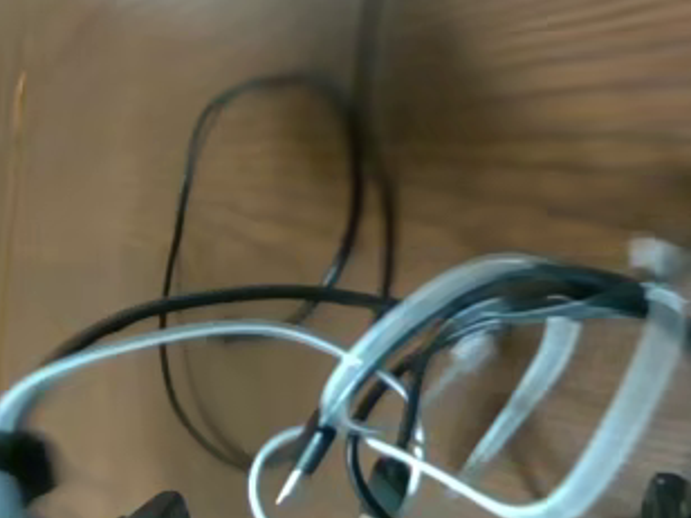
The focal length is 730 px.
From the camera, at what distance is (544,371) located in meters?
0.263

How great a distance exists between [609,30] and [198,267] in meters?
0.320

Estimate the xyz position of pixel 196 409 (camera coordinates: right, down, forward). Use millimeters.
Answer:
(-97, 99, 483)

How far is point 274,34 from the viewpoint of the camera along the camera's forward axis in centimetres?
44.4

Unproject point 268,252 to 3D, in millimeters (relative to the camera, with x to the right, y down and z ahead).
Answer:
(-44, -4, 427)

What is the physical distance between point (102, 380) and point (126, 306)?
78mm

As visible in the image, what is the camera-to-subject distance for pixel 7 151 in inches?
36.03

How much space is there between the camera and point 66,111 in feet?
2.498

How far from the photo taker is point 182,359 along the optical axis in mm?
504

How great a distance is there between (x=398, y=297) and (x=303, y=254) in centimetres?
8.1

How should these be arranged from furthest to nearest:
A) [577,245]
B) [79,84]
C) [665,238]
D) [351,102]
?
1. [79,84]
2. [351,102]
3. [577,245]
4. [665,238]

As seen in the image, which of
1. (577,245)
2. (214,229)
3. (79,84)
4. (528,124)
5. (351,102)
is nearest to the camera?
(577,245)

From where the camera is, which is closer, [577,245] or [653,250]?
[653,250]

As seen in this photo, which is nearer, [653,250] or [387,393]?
[653,250]

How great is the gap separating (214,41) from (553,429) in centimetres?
36.4

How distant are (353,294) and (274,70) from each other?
15.8cm

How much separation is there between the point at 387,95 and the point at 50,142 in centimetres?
55.5

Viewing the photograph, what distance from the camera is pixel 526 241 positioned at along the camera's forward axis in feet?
0.907

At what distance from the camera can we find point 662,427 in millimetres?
224

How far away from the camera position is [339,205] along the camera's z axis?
37.4 centimetres

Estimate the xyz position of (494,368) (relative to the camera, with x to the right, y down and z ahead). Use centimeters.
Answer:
(5.9, 4.3, 28.2)

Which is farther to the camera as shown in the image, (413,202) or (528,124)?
(413,202)

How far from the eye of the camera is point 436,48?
32.7 centimetres
